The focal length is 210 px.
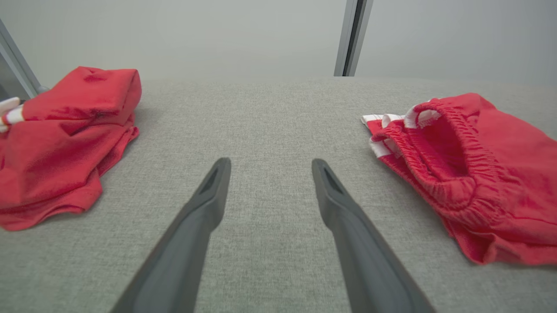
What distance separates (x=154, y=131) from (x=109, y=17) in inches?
22.07

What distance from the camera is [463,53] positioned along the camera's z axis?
64.9cm

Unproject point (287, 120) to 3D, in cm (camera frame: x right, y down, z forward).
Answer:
(1.2, -3.7, 25.7)

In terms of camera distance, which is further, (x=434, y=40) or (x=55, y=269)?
(x=434, y=40)

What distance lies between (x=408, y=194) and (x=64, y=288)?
25.1 cm

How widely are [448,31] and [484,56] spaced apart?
170 mm

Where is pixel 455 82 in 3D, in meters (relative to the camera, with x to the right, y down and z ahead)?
(0.308, -0.118, 0.359)

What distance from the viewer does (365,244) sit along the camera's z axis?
2.49 inches

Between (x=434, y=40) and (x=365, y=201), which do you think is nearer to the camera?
(x=365, y=201)

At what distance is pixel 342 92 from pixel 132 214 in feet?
0.956

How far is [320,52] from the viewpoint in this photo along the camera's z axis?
2.120ft

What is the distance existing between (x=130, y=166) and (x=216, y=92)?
16.7cm

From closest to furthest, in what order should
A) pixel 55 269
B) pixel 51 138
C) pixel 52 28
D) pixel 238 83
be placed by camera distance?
pixel 55 269
pixel 51 138
pixel 238 83
pixel 52 28

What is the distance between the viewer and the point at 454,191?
134 mm

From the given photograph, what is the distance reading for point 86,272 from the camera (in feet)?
0.430

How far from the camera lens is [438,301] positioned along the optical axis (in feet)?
0.397

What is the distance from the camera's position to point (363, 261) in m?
0.060

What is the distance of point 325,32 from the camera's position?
2.003 feet

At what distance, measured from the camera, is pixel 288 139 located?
22.8 cm

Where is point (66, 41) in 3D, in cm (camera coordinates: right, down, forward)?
(-61.7, -31.9, 58.9)

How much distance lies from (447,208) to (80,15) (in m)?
0.871

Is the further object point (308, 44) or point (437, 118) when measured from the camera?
point (308, 44)

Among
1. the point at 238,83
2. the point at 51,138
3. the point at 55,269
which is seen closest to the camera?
the point at 55,269
